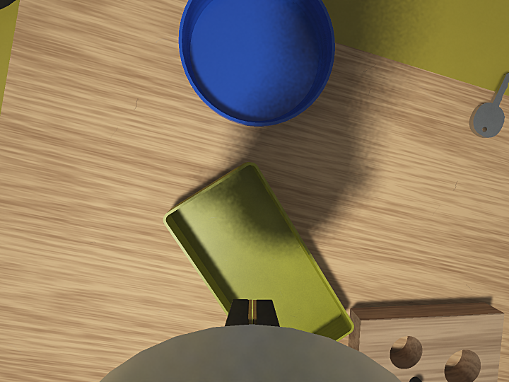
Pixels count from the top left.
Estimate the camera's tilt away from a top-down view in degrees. 9°
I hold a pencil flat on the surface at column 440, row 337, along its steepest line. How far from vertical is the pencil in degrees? 90°
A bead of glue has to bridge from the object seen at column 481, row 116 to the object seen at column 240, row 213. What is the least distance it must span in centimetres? 15.7 centimeters
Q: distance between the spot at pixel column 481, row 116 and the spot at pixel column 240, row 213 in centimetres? 19.6 centimeters
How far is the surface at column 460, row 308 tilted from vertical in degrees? 0°
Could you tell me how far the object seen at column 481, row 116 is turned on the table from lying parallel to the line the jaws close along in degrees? 66°
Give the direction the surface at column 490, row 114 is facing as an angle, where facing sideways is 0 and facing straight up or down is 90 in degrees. 90°
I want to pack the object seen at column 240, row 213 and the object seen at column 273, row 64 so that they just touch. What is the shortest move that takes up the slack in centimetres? 2.3 centimeters
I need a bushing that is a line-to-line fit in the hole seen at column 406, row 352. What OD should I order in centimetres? 2.6 centimeters
